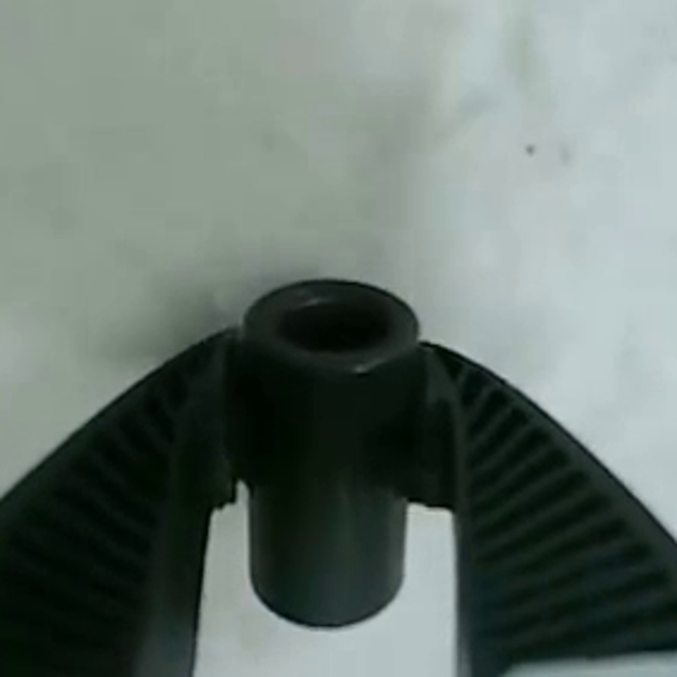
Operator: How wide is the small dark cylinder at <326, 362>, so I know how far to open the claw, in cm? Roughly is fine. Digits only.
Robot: 2
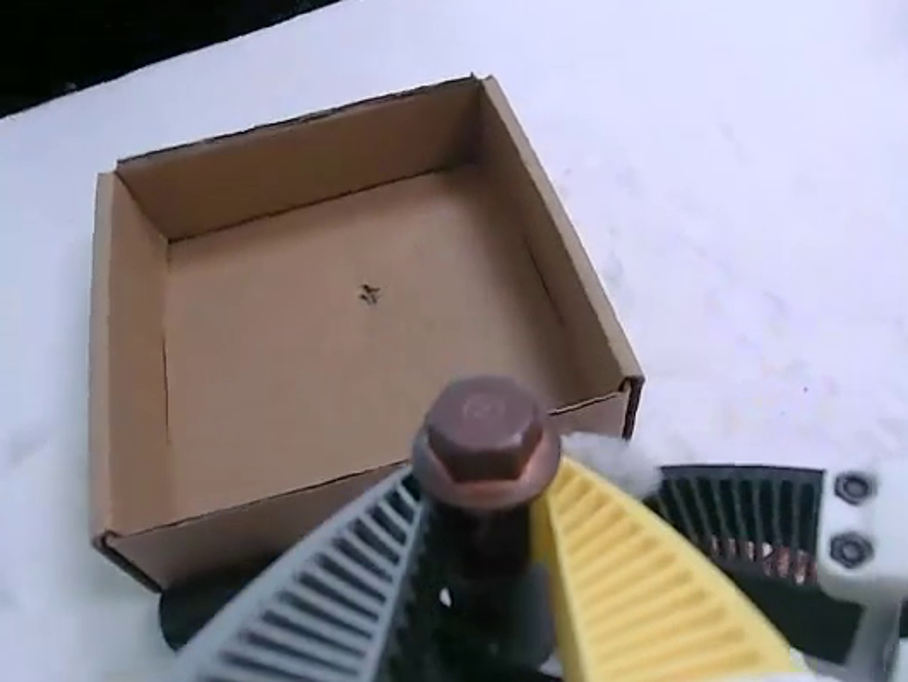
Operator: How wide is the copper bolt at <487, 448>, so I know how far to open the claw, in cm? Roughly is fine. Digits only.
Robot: 2
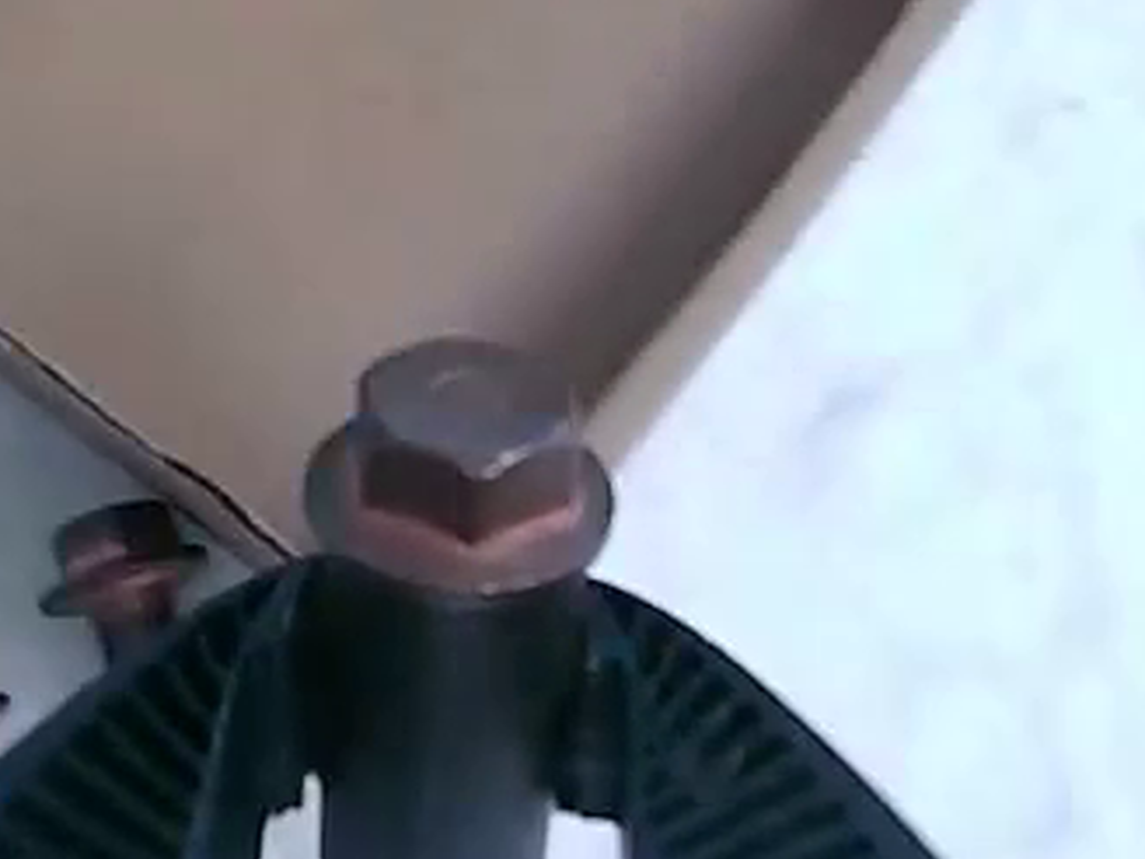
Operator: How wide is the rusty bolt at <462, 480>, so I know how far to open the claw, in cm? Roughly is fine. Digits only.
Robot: 2
